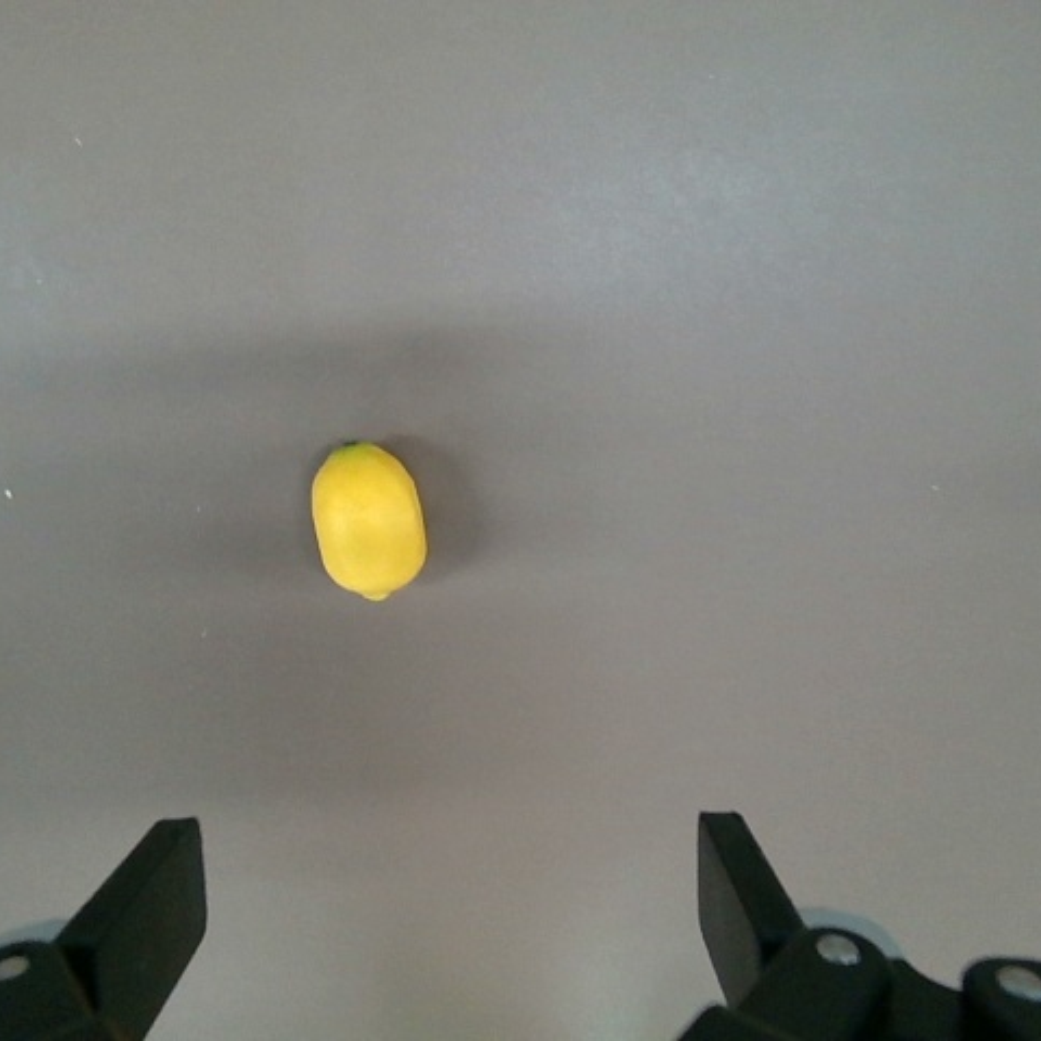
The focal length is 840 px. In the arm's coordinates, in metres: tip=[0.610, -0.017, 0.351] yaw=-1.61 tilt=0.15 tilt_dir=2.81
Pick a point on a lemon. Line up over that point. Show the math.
Lemon: at (367, 519)
Going straight down, the gripper lands at: (508, 471)
Error right in the picture ~ -0.074 m
Error up in the picture ~ -0.014 m
Picture right, in the arm's axes = (cos(yaw), sin(yaw)) = (cos(-1.61), sin(-1.61)) = (-0.039, -0.999)
Picture up, in the arm's axes = (-sin(yaw), cos(yaw)) = (0.999, -0.039)
Move = error right * picture right + error up * picture up = -0.074 * (-0.039, -0.999) + (-0.014) * (0.999, -0.039) = (-0.011, 0.074) m
Goal = tip + move = (0.610, -0.017) + (-0.011, 0.074) = (0.599, 0.057) m
Distance to move = sqrt((-0.011)**2 + 0.074**2) = 0.075 m
Lined up before the move (within 0.02 m)? 0.075 >= 0.02, so no
